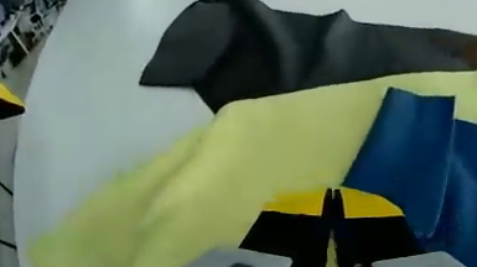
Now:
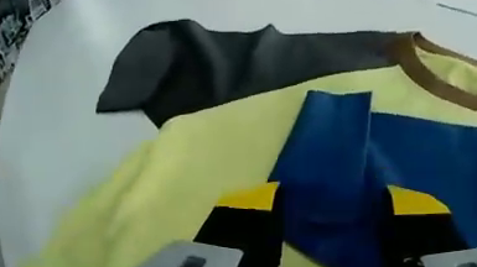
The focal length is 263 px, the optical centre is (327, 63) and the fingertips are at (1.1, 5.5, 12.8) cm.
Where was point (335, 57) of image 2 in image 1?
[411, 54]
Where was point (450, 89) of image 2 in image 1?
out of view
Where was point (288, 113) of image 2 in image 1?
[365, 110]
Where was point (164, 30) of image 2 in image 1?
[222, 3]
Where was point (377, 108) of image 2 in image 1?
[459, 115]
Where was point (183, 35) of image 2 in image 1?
[243, 11]
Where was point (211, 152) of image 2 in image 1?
[276, 145]
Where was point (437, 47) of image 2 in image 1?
out of view
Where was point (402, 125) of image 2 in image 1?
out of view
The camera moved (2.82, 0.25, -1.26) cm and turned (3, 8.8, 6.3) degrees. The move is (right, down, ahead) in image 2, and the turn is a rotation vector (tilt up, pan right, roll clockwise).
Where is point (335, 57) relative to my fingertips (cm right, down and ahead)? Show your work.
In image 1: (411, 54)
Lens distortion: too large to triangulate
Depth ≈ 21.5 cm
Right of the camera = (x - centre x) · depth / focal length = (335 - 327) · 21.5 / 263 = 0.7 cm
Down from the camera = (y - centre y) · depth / focal length = (57 - 63) · 21.5 / 263 = -0.5 cm
From the fingertips = (right, down, depth) - fingertips = (0.7, -0.5, 21.5) - (1.1, 5.5, 12.8) = (-0.4, -6.0, 8.7) cm
Would the fingertips close on that exact spot? no
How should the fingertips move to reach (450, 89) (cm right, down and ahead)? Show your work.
In image 1: out of view, so can't triangulate
Depth ≈ 17.3 cm
Right of the camera ≈ 8.8 cm
Down from the camera ≈ 1.8 cm
From the fingertips = (right, down, depth) - fingertips = (8.8, 1.8, 17.3) - (1.1, 5.5, 12.8) = (7.7, -3.7, 4.5) cm
Would the fingertips close on that exact spot? no
